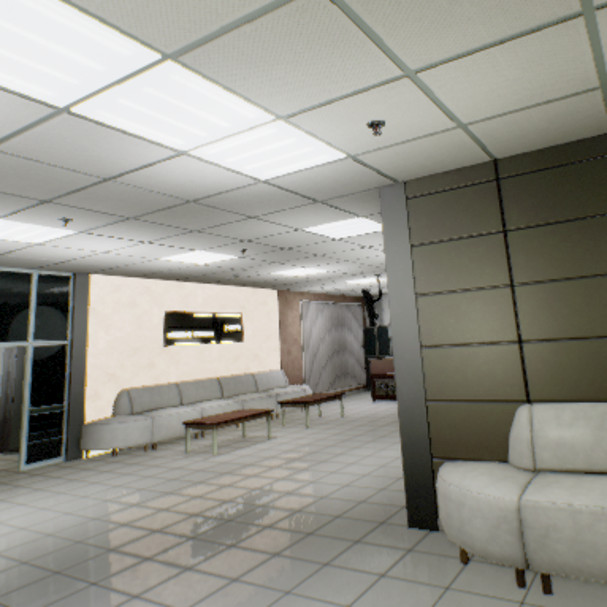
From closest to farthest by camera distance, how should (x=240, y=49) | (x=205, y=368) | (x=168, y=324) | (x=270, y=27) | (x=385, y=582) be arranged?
(x=270, y=27)
(x=240, y=49)
(x=385, y=582)
(x=168, y=324)
(x=205, y=368)

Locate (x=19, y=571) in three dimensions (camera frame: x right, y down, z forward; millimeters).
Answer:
(-2361, 2191, 4795)

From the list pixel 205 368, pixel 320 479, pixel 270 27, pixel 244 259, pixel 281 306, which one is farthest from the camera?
pixel 281 306

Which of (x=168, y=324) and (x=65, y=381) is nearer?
(x=65, y=381)

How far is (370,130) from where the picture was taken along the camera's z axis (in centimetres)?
376

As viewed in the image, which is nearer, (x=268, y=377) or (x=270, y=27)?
(x=270, y=27)

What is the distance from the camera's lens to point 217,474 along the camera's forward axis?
7658 millimetres

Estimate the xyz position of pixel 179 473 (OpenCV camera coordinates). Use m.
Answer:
(-1.77, 2.39, 7.95)

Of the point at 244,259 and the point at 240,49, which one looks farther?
the point at 244,259

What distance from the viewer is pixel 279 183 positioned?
4954 mm

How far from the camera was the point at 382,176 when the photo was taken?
4891 mm

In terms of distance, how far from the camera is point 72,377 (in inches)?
380

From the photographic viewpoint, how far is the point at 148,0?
7.22 feet

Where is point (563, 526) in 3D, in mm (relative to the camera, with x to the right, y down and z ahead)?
(1705, 1428, 3451)

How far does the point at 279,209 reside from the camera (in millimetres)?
5977

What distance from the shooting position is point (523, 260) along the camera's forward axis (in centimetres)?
440

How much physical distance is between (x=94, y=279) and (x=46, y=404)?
2333 millimetres

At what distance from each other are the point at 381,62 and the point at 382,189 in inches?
96.6

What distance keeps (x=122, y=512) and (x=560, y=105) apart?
606cm

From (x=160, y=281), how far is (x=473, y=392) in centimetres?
827

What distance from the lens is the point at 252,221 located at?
6459 millimetres

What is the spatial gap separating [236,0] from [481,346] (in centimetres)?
357

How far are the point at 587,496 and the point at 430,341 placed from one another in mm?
1836
